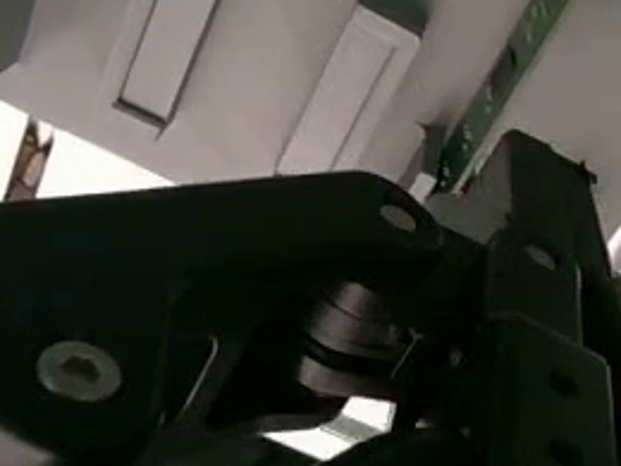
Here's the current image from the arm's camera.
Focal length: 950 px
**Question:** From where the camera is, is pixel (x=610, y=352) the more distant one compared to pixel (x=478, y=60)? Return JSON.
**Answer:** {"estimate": false}

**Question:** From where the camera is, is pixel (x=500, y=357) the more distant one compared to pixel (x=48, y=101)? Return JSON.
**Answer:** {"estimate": false}

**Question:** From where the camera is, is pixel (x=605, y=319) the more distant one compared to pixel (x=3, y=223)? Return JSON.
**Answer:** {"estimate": true}

